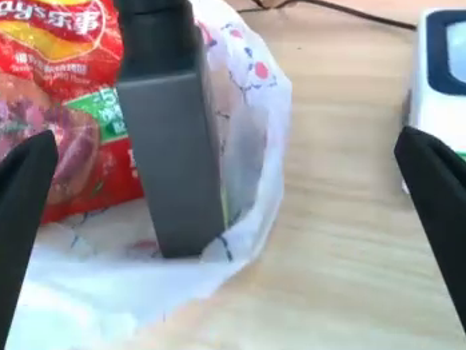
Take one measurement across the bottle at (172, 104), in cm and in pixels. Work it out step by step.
Real size: about 3.8 cm
Opposite edges: (122, 112), (211, 98)
Apparent size = sqrt((211 - 122)^2 + (112 - 98)^2) = 90 px
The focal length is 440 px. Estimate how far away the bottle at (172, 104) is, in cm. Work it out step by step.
Depth = focal length * real size / apparent size = 440 * 3.8 / 90 = 18.6 cm
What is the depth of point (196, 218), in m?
0.218
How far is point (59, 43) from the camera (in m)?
0.276
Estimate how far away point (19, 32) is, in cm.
26.1
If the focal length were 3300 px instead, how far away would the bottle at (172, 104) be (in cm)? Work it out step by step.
Depth = focal length * real size / apparent size = 3300 * 3.8 / 90 = 139.3 cm
